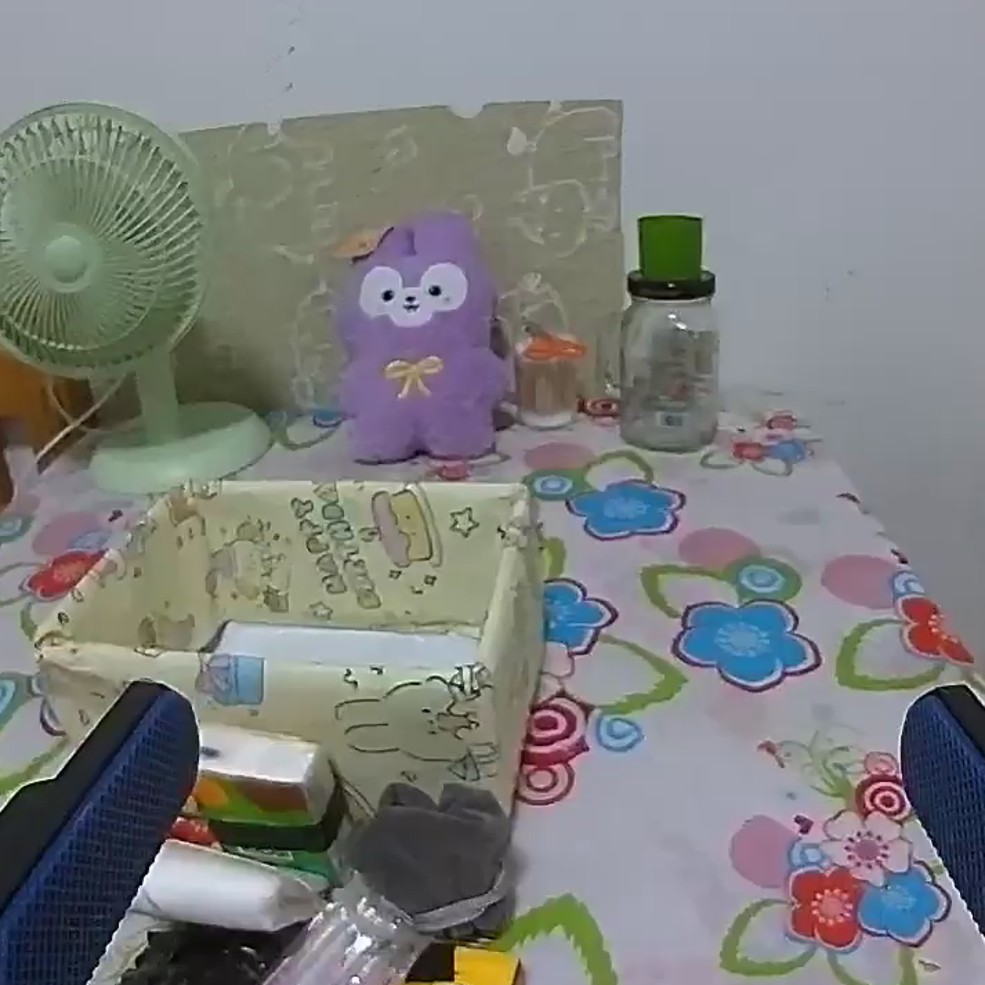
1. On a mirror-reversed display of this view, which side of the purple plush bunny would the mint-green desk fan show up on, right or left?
Right
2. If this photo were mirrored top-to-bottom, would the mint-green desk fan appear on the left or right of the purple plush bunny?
Left
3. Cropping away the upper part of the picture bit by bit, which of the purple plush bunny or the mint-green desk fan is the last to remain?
The purple plush bunny
